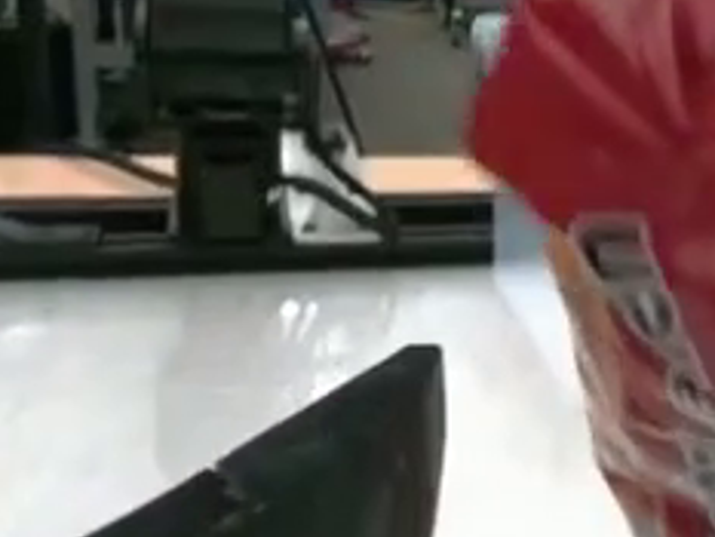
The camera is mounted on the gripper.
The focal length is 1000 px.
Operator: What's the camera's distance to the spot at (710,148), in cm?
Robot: The camera sees the spot at (710,148) at a depth of 8.2 cm.
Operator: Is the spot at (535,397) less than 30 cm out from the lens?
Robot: nope
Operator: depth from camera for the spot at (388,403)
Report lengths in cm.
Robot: As far as I can tell, the spot at (388,403) is 8.9 cm from the camera.
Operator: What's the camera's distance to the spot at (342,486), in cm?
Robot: As far as I can tell, the spot at (342,486) is 7.6 cm from the camera.
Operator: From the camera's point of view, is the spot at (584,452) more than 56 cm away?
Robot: nope
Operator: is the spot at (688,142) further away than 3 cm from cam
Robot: yep
